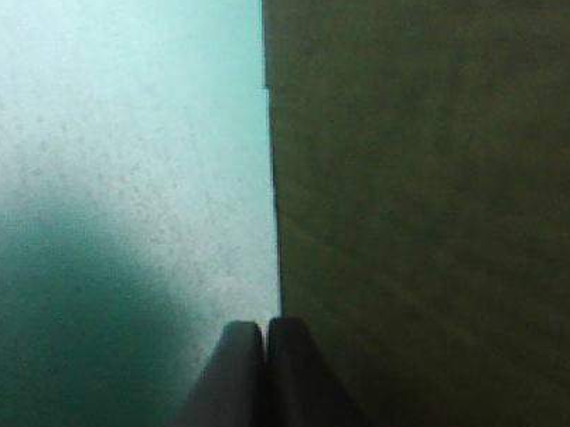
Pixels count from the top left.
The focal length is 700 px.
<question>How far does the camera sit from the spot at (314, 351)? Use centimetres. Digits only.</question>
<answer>10.4</answer>
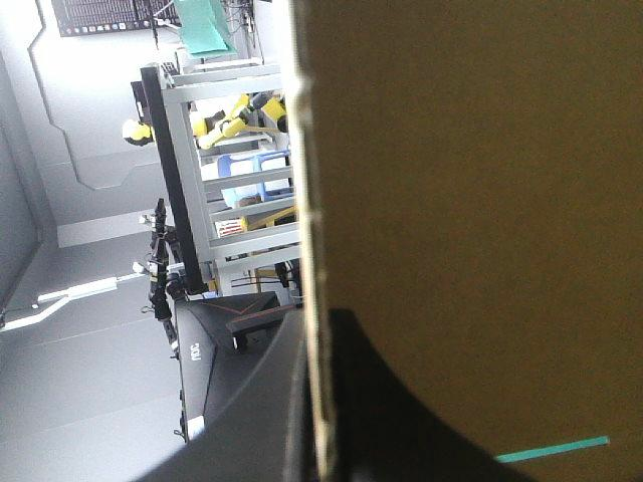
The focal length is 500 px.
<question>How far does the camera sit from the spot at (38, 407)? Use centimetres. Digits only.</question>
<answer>316.3</answer>
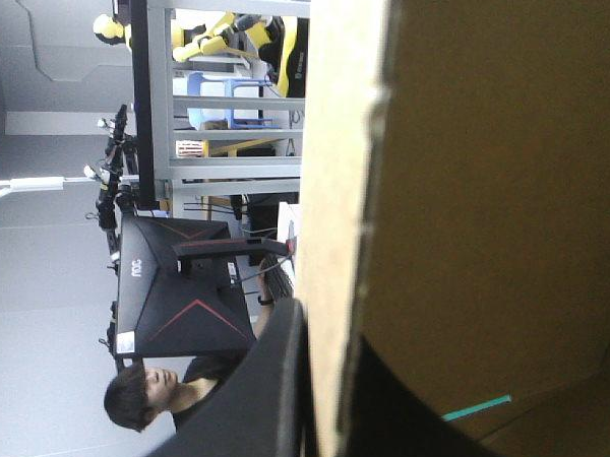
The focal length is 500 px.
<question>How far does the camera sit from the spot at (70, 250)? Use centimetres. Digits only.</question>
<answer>352.4</answer>
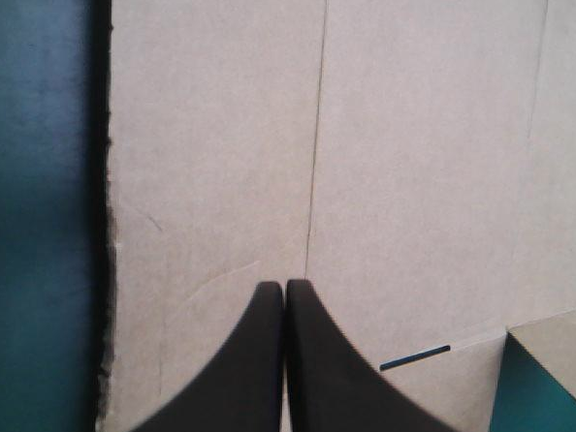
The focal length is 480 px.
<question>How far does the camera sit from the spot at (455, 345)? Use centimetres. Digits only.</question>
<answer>32.0</answer>
